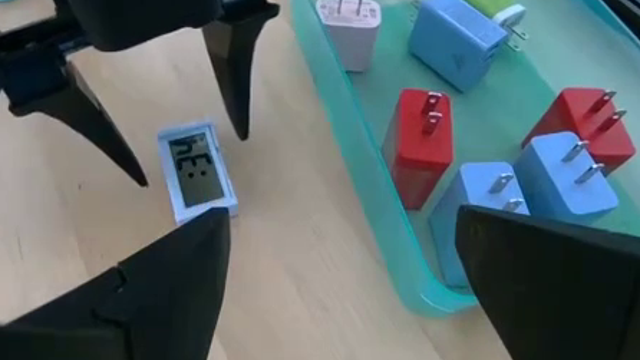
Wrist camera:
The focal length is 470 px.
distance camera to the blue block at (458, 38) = 12.0 inches
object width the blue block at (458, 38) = 2.3 inches
